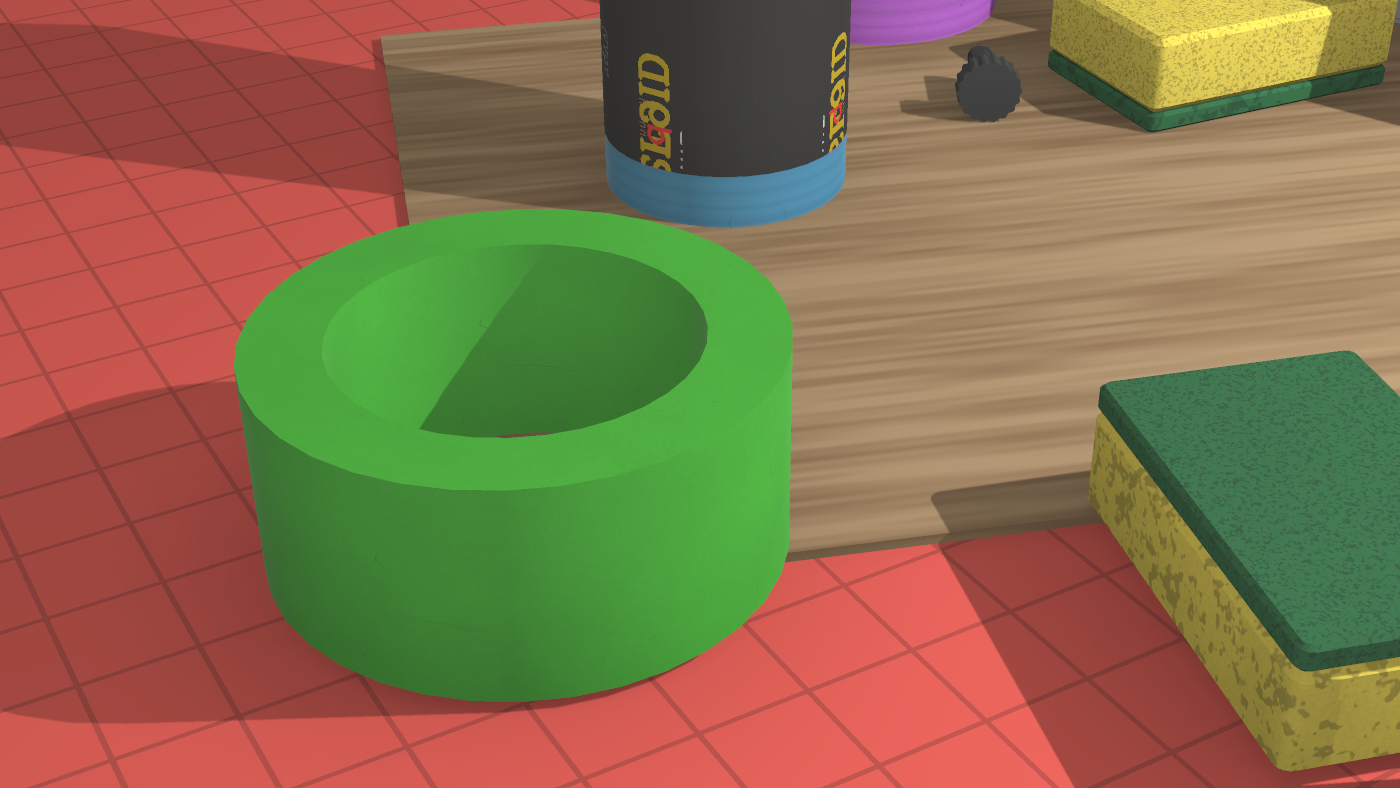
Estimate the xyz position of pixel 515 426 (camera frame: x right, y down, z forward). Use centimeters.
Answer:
(-4.2, 0.7, 44.8)

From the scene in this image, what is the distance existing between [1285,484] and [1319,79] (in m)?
0.264

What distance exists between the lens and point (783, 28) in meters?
0.509

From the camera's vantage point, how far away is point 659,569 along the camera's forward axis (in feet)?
1.195

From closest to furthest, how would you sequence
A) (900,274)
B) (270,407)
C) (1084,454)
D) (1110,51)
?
(270,407) → (1084,454) → (900,274) → (1110,51)

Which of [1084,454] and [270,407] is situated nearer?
[270,407]

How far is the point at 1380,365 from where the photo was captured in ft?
1.545

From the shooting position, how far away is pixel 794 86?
0.519 m

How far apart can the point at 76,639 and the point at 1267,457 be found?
23.6cm

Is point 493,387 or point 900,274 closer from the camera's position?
point 493,387

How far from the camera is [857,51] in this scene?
640 mm

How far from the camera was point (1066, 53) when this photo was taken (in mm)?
614

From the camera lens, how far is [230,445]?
450 millimetres

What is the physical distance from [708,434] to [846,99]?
20.8cm

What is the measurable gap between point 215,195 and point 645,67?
0.436 ft

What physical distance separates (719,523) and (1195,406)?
0.339 ft

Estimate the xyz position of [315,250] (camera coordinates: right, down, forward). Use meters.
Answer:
(-0.103, -0.038, 0.531)

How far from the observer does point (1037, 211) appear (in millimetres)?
542

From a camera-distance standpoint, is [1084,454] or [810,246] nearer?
[1084,454]

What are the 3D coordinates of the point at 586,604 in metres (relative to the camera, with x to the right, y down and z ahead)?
(-0.021, 0.038, 0.361)

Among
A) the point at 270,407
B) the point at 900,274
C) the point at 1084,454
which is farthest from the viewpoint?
the point at 900,274

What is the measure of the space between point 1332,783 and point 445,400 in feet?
0.659

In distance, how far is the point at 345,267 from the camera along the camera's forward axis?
1.364ft
